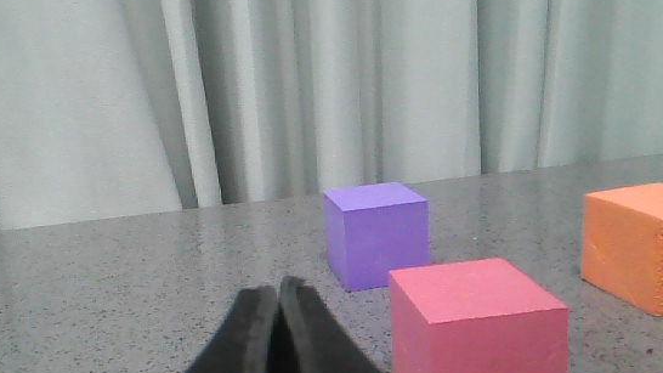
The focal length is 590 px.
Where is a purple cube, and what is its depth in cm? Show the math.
Position in the image: (375, 221)
Edges: (374, 184), (381, 285)
Size in the image = sqrt((381 - 374)^2 + (285 - 184)^2) = 101 px
Physical size: about 7.7 cm
Distance = focal length * physical size / size in the image = 590 * 7.7 / 101 = 45.0 cm
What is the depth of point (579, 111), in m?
0.715
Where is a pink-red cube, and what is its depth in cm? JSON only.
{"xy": [481, 335], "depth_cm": 24.7}
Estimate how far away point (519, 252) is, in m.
0.464
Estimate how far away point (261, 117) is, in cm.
65.9
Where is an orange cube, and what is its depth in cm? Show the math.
Position in the image: (623, 218)
Edges: (622, 187), (622, 298)
Size in the image = 298 - 187 = 111 px
Physical size: about 7.0 cm
Distance = focal length * physical size / size in the image = 590 * 7.0 / 111 = 37.2 cm
